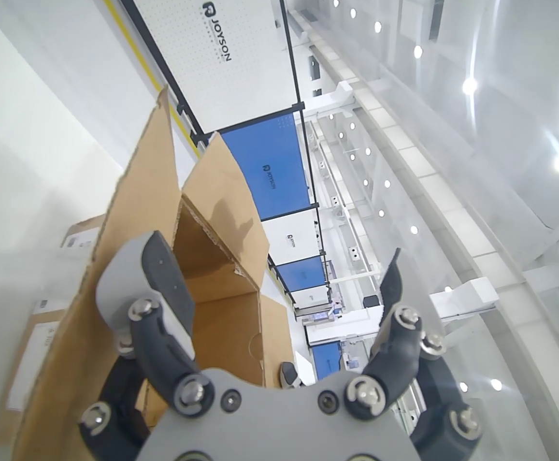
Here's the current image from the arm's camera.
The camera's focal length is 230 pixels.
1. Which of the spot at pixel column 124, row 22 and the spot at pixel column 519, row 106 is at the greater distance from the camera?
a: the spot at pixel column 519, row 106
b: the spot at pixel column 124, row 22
a
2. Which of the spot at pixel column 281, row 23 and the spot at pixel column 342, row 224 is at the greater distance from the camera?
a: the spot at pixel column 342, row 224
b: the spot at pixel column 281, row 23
a
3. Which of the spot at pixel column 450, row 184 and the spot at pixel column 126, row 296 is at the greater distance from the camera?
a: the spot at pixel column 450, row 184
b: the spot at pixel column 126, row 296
a
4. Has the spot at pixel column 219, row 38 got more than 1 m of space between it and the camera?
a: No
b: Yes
b
